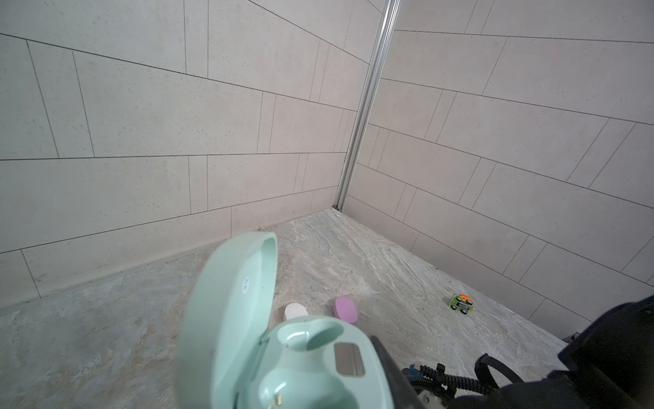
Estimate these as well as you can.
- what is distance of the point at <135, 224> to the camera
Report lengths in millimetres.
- Close to 435 mm.
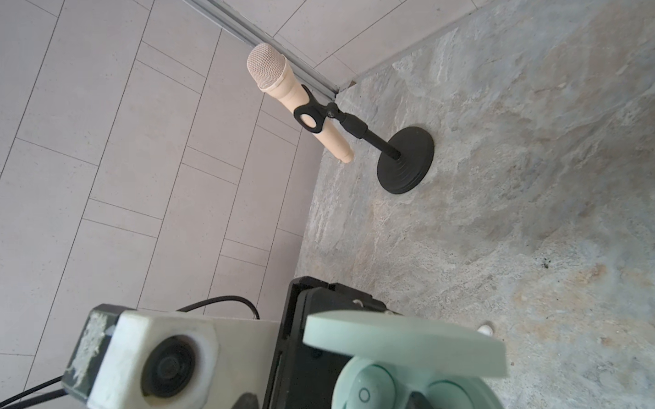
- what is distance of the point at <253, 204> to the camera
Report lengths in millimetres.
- Close to 770 mm.
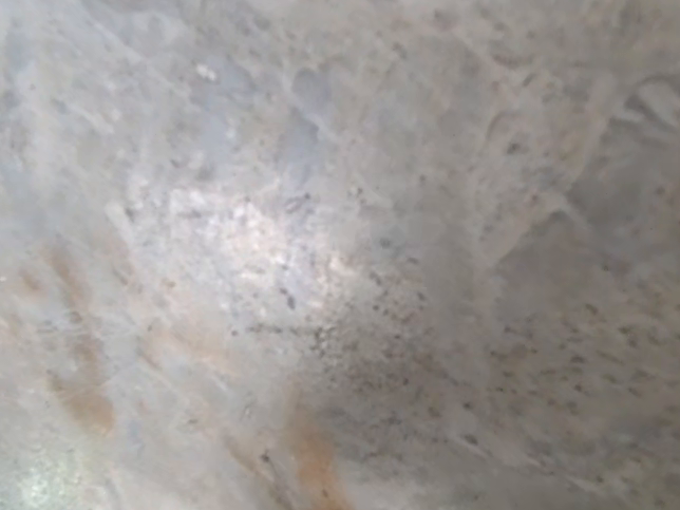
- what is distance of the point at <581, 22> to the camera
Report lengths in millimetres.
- Close to 72 mm.
